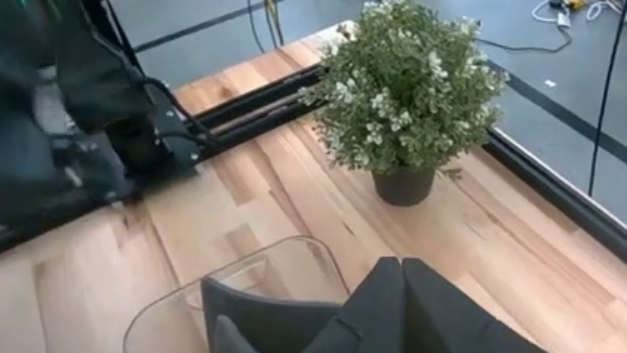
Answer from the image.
The actual distance between point [107, 63] and point [491, 18] is close to 248.1 cm.
Point [107, 63] lies at roughly 51.6 cm from the camera.
Of point [501, 166] and point [346, 163], the more remote from the camera is point [501, 166].
